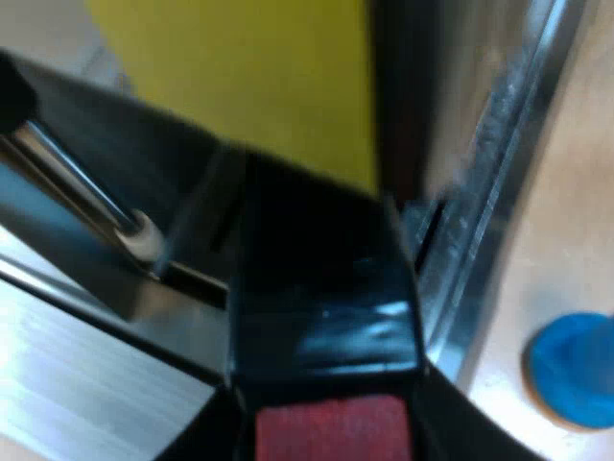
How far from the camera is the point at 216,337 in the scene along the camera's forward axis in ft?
0.772

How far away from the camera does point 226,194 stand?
0.254m

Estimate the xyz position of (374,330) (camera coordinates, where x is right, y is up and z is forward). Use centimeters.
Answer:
(0.8, -1.1, 7.5)

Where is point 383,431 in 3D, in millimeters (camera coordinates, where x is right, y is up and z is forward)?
(9, -24, 75)

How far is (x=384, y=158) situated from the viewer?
50 millimetres

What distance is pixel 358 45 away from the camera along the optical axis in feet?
0.135

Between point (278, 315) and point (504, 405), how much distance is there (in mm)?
220

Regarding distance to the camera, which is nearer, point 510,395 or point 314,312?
point 314,312

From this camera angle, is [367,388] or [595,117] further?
[595,117]

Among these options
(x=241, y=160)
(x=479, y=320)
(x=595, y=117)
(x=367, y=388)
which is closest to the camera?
(x=367, y=388)

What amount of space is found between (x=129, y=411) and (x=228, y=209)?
0.090m

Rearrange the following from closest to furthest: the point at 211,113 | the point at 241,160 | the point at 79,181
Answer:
1. the point at 211,113
2. the point at 79,181
3. the point at 241,160

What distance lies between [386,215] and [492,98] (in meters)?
0.204

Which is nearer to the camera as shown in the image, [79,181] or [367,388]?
[367,388]

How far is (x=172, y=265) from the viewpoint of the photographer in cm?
24.2

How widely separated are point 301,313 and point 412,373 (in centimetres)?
1.6

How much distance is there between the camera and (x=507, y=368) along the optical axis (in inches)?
10.71

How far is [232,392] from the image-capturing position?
75mm

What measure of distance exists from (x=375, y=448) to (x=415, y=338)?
0.015 meters

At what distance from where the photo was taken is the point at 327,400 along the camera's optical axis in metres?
0.076

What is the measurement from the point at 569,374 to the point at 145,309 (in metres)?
0.181

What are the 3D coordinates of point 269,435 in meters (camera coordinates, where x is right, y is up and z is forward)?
(-0.006, -0.024, 0.075)

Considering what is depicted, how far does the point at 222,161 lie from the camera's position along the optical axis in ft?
0.858
